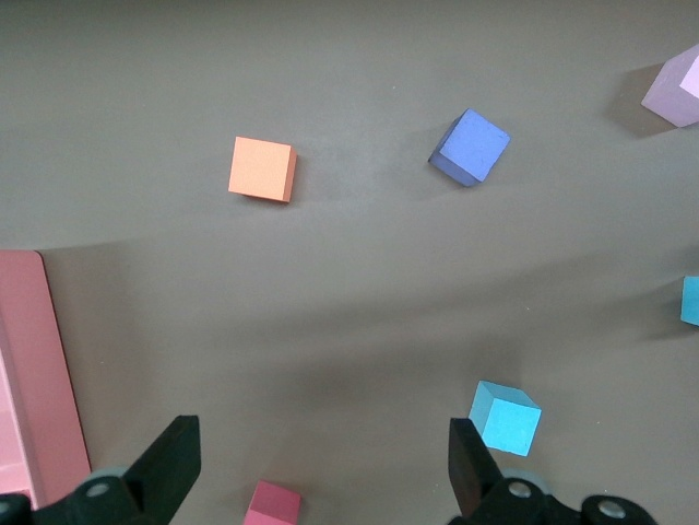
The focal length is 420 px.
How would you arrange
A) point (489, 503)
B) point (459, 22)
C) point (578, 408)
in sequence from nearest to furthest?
1. point (489, 503)
2. point (459, 22)
3. point (578, 408)

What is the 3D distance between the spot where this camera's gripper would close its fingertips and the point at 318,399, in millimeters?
399

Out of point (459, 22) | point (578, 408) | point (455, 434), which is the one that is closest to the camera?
point (455, 434)

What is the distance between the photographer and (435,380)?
0.549 m

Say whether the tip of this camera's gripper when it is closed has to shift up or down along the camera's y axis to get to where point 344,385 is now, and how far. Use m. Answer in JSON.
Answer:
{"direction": "down", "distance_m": 0.090}

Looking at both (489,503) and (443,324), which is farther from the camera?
(443,324)

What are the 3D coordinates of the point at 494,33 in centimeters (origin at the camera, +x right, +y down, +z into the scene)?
(17.0, -28.2, 50.6)

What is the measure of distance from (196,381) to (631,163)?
2.022 ft

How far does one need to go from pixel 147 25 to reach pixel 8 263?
0.311 metres

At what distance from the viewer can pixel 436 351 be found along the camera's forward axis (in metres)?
0.545

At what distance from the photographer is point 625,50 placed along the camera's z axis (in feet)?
1.682

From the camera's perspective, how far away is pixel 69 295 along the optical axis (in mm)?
522

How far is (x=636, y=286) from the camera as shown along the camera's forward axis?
544 mm

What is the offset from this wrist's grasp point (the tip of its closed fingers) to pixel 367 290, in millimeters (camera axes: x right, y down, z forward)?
(29, -33, 369)

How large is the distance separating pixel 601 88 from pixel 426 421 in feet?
1.553

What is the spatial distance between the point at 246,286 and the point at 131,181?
0.614 ft

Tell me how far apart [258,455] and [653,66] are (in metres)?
0.698

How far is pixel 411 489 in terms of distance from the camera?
0.564 metres

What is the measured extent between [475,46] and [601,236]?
284 mm

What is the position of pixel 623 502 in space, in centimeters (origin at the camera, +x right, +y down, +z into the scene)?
(6.2, 5.4, 9.6)

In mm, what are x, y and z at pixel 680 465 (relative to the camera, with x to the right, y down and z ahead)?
(446, 269, 572)

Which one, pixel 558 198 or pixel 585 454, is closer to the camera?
pixel 558 198

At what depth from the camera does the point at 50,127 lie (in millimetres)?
501

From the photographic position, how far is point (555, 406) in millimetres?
558

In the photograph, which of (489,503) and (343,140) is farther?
(343,140)

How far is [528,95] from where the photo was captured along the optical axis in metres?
0.515

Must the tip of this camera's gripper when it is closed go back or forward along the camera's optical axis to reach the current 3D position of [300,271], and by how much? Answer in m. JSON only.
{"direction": "forward", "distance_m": 0.364}
